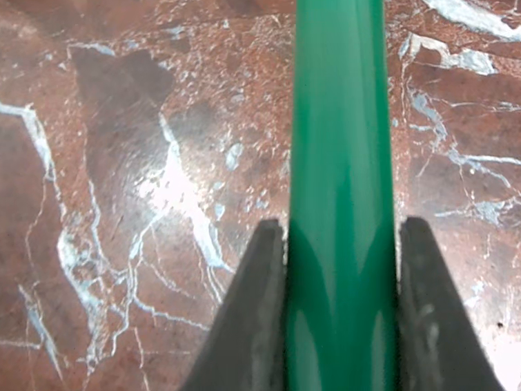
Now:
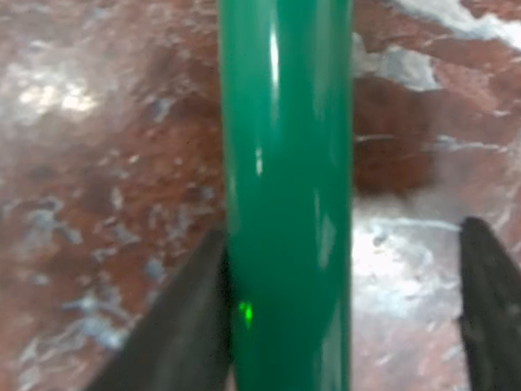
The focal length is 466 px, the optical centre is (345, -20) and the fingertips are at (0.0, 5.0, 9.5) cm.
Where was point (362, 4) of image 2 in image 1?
[443, 27]
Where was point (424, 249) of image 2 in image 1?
[503, 177]
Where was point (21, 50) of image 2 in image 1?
[278, 64]
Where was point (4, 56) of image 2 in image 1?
[271, 68]
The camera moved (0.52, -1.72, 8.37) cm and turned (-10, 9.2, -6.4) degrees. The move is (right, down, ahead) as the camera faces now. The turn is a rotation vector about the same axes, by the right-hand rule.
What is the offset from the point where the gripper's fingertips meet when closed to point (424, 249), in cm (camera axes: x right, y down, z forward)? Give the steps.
In image 1: (503, 177)
Lens distortion: small
Corrected for the turn = (503, 177) rotated by (10, -9.2, 6.4) degrees = (401, 92)
Shift in y = 92 - 249 = -157 px
Pixels from centre = 92 - (-20) = 112 px
Depth = (focal length * move down - pixels from centre * move ahead) / shift = (466 * (-1.72) - 112 * 8.37) / (-157) = (-801.52 - 937.44) / (-157) = -1738.96 / (-157) = 11.1 cm
Right of the camera ~ 1.9 cm
Down from the camera ~ 6.0 cm
Offset = (right, down, depth) - fingertips = (1.9, 6.0, 11.1) - (0.0, 5.0, 9.5) = (1.9, 1.0, 1.6) cm
Would closing now pinch that exact spot? maybe
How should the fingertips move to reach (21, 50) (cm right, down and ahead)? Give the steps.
In image 1: (278, 64)
Lens distortion: small
Corrected for the turn = (278, 64) rotated by (10, -9.2, 6.4) degrees = (196, -29)
Shift in x = 196 - 21 = 175 px
Pixels from centre = 196 - 345 = -149 px
Depth = (focal length * move right - pixels from centre * move ahead) / shift = (466 * 0.52 - (-149) * 8.37) / 175 = (242.32 - (-1247.13)) / 175 = 1489.45 / 175 = 8.5 cm
Right of the camera = (x - centre x) * depth / focal length = (21 - 345) * 8.5 / 466 = -5.9 cm
Down from the camera = (y - centre y) * depth / focal length = (50 - (-20)) * 8.5 / 466 = 1.3 cm
Offset = (right, down, depth) - fingertips = (-5.9, 1.3, 8.5) - (0.0, 5.0, 9.5) = (-5.9, -3.7, -1.0) cm
Would closing now pinch that exact spot? no
